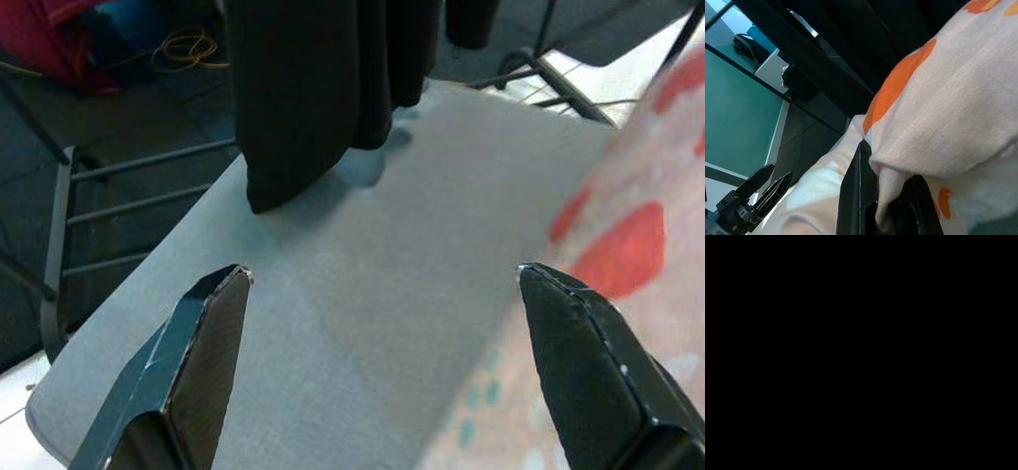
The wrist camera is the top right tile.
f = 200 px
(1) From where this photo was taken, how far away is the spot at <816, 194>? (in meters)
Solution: 0.109m.
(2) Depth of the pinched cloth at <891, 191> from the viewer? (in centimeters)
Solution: 6.1cm.
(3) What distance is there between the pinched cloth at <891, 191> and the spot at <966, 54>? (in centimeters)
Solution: 5.0cm.
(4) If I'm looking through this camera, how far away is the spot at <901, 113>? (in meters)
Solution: 0.065m.
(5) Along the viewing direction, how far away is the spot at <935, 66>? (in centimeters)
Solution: 6.6cm.
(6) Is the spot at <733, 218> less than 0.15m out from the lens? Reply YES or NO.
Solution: NO.
